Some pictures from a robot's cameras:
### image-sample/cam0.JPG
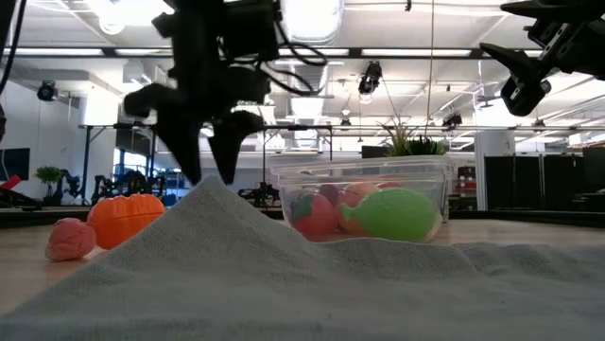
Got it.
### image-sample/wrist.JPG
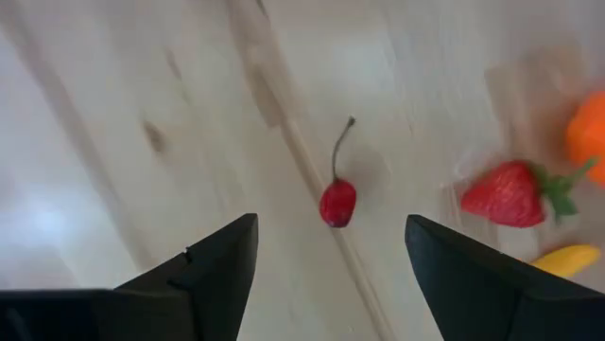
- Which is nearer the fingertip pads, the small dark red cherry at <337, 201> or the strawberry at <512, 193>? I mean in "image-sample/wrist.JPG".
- The small dark red cherry.
